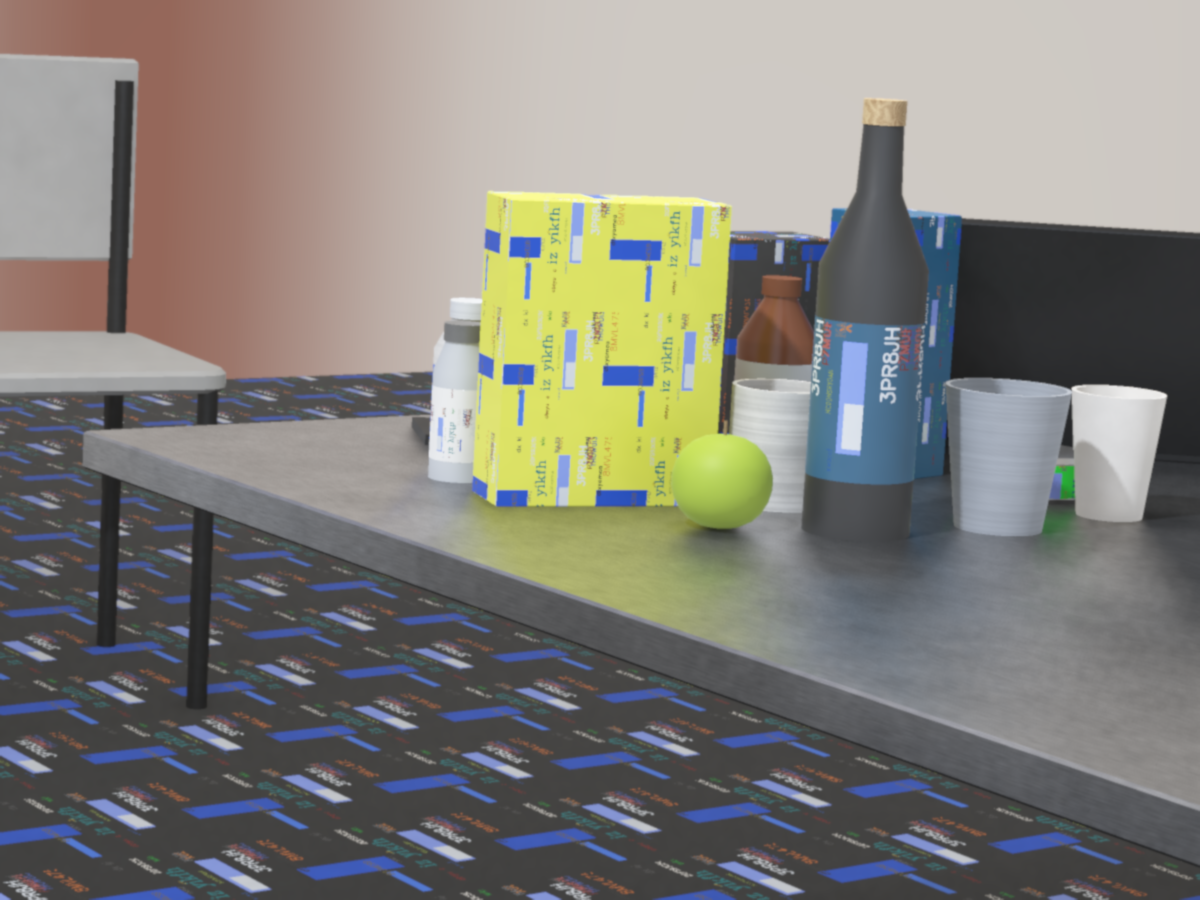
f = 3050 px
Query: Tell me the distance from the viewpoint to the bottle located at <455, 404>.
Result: 2.2m.
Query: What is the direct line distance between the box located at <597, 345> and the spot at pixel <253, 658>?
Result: 2.3m.
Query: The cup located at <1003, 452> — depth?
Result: 2.1m.
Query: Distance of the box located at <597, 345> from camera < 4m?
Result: Yes.
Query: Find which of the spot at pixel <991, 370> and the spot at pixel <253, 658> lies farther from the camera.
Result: The spot at pixel <253, 658>.
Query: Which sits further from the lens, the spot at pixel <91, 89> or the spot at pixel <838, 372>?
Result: The spot at pixel <91, 89>.
